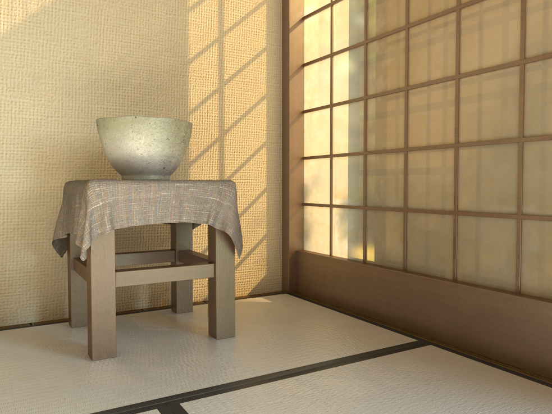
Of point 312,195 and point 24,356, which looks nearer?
point 24,356

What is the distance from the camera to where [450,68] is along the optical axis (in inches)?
72.8

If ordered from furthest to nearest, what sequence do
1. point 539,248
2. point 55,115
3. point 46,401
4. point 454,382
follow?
point 55,115 → point 539,248 → point 454,382 → point 46,401

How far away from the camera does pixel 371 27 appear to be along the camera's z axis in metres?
2.22

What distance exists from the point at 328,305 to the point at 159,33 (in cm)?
153

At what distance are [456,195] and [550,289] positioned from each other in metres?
0.45

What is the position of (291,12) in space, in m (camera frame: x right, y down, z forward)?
(0.08, -1.03, 2.64)

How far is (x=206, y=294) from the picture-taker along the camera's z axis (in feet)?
8.30

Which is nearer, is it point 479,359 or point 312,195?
point 479,359

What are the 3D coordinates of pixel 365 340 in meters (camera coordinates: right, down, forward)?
(0.33, 0.49, 1.84)

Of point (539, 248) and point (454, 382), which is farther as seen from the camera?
point (539, 248)

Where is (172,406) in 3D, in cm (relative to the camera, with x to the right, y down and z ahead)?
(-27, 52, 130)

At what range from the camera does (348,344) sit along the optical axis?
1.79 meters

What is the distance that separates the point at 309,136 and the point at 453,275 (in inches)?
44.4

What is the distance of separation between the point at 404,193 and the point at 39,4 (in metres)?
1.72

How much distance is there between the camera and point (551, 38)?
1.52m

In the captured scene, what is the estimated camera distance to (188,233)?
2.24m

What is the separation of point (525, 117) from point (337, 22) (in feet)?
3.77

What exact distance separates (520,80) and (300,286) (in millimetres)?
1513

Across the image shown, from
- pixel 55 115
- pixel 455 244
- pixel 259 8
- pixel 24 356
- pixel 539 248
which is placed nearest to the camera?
pixel 539 248

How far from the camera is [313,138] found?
263 cm

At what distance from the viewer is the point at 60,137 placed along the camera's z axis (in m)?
2.16

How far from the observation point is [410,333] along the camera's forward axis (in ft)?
6.44
